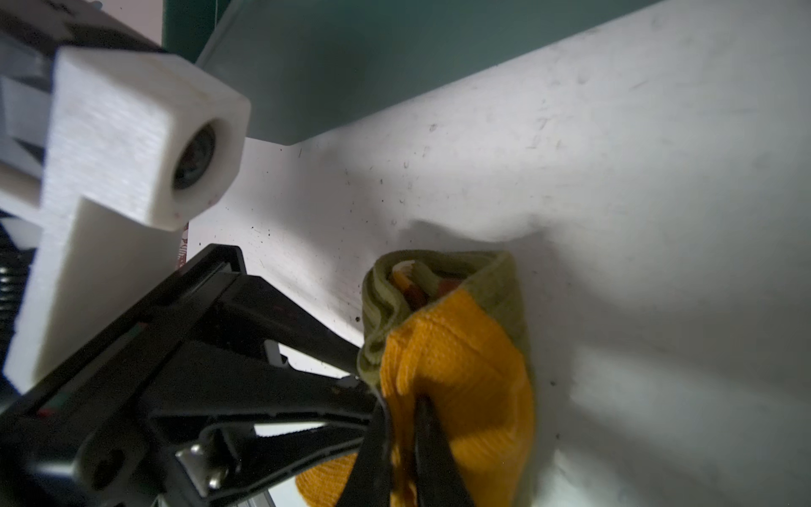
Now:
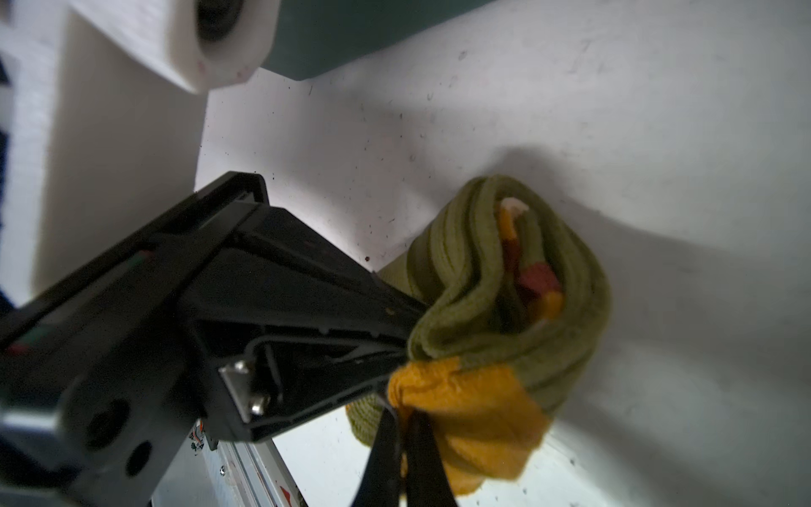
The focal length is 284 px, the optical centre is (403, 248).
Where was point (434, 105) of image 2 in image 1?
[411, 172]
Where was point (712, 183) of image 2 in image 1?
[676, 261]
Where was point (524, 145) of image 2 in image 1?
[495, 215]
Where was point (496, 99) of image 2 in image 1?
[466, 170]
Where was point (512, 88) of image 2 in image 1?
[479, 160]
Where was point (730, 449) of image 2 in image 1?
out of view
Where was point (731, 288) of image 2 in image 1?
[710, 370]
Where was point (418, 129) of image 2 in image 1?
[397, 194]
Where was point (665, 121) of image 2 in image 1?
[623, 198]
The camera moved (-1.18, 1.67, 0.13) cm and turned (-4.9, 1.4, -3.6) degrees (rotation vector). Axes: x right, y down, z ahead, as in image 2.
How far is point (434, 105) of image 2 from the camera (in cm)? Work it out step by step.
Same point in image 1: (411, 172)
Lens distortion: small, but non-square pixels can throw off triangulation
Depth ≈ 13.1 cm
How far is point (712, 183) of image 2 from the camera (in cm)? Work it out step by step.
Same point in image 1: (676, 261)
Lens distortion: small
With the camera's turn undone = (676, 261) rotated by (4.9, -1.4, 3.6) degrees = (662, 253)
Disparity in y = 253 - 183 = 70 px
Pixels from centre = 253 - 248 = 5 px
Depth = (focal length · move down - pixels from centre · move ahead) / disparity = (284 · 1.67 - 5 · 0.13) / 70 = (474.28 - 0.65) / 70 = 473.63 / 70 = 6.8 cm
